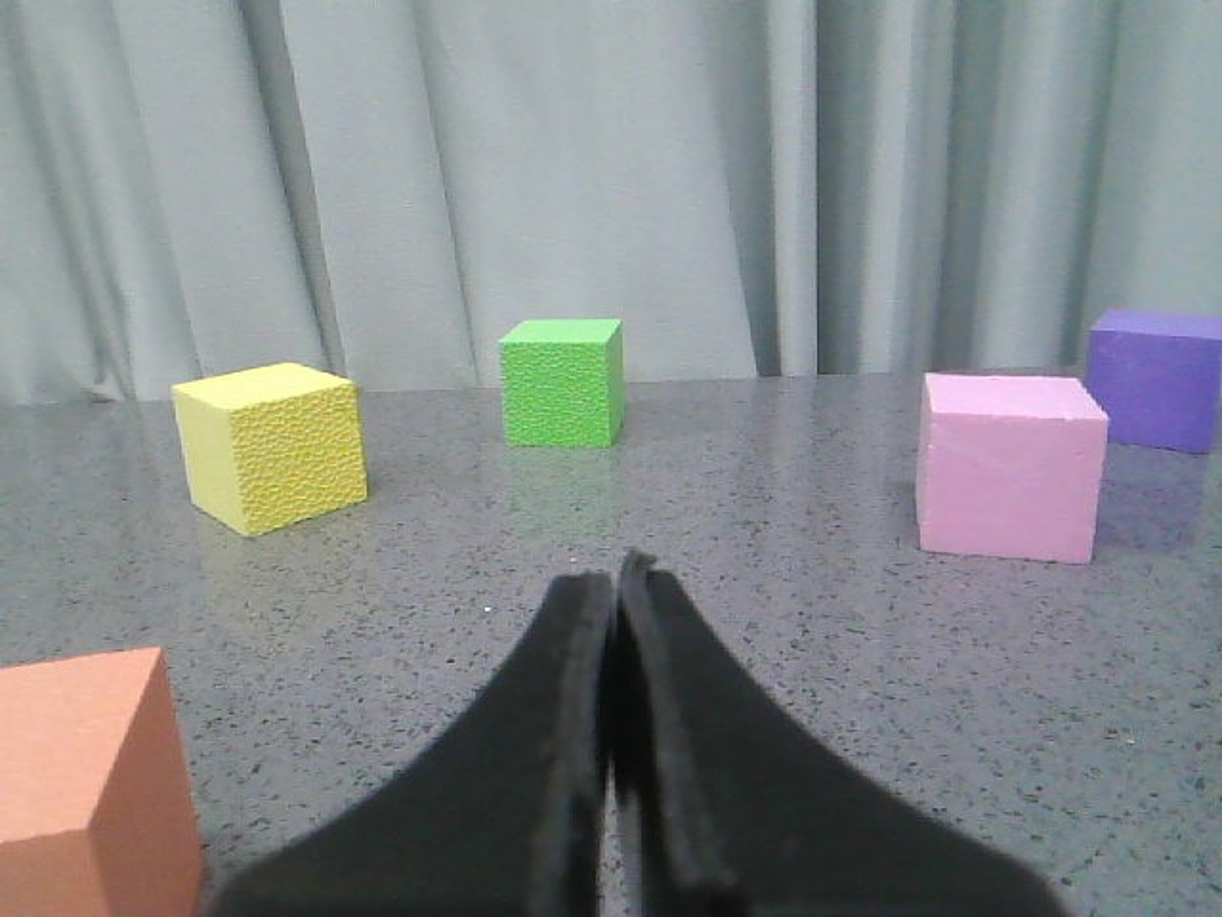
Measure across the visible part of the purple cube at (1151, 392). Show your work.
Physical size ≈ 7.2 cm
Opposite edges: (1148, 445), (1158, 313)
Size in the image = √((1158 − 1148)² + (445 − 313)²) = 132 px
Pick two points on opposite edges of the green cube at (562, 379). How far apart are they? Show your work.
Physical size ≈ 7.3 cm
Opposite edges: (562, 319), (562, 444)
Size in the image = 444 − 319 = 125 px
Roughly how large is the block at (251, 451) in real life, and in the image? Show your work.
Physical size ≈ 8.2 cm
Opposite edges: (187, 464), (359, 432)
Size in the image = √((359 − 187)² + (464 − 432)²) = 175 px
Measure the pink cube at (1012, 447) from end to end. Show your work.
Physical size ≈ 7.6 cm
Opposite edges: (1003, 557), (1018, 378)
Size in the image = √((1018 − 1003)² + (557 − 378)²) = 180 px
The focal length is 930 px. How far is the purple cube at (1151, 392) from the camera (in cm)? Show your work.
Distance from the camera = focal length × physical size ÷ size in the image = 930 × 7.2 ÷ 132 = 50.7 cm
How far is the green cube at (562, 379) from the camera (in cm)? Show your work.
Distance from the camera = focal length × physical size ÷ size in the image = 930 × 7.3 ÷ 125 = 54.3 cm
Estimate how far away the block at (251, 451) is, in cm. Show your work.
Distance from the camera = focal length × physical size ÷ size in the image = 930 × 8.2 ÷ 175 = 43.6 cm
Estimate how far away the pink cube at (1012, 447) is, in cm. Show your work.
Distance from the camera = focal length × physical size ÷ size in the image = 930 × 7.6 ÷ 180 = 39.3 cm
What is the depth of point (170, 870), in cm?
20.1
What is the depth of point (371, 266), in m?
0.626
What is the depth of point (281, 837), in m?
0.239
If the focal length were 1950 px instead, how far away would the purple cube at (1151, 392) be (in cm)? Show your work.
Distance from the camera = focal length × physical size ÷ size in the image = 1950 × 7.2 ÷ 132 = 106.4 cm
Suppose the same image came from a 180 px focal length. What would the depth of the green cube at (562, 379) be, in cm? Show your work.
Distance from the camera = focal length × physical size ÷ size in the image = 180 × 7.3 ÷ 125 = 10.5 cm
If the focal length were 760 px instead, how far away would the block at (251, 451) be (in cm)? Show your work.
Distance from the camera = focal length × physical size ÷ size in the image = 760 × 8.2 ÷ 175 = 35.6 cm
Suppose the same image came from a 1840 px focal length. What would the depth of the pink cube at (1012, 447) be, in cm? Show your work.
Distance from the camera = focal length × physical size ÷ size in the image = 1840 × 7.6 ÷ 180 = 77.7 cm
